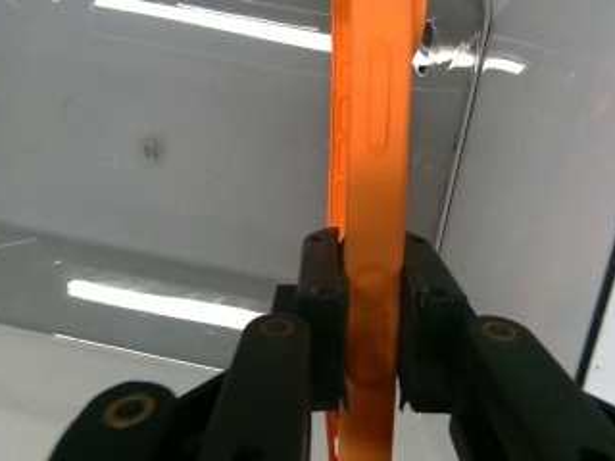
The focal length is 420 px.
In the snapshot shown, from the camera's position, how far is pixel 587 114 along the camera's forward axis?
0.470 ft

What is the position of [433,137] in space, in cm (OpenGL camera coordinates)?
(4.6, 3.4, -14.9)

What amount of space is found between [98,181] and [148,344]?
0.224 feet

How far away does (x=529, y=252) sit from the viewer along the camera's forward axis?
0.499 feet

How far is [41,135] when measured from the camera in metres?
0.16

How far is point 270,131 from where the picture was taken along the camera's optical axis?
0.15 meters

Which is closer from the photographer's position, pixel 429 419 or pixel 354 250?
pixel 354 250

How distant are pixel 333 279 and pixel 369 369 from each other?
0.063 feet

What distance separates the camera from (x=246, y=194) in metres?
0.16

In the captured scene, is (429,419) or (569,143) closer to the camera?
(569,143)

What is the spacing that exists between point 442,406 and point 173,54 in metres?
0.14

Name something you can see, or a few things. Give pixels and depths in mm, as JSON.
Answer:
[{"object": "orange phone case", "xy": [373, 145], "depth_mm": 73}]

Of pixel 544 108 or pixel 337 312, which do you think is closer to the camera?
pixel 337 312

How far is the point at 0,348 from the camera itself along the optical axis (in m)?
0.18

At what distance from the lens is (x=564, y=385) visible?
0.06 metres

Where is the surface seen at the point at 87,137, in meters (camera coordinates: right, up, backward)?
(-0.084, 0.036, -0.162)

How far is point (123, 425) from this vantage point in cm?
5.3

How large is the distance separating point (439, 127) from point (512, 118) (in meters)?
0.03
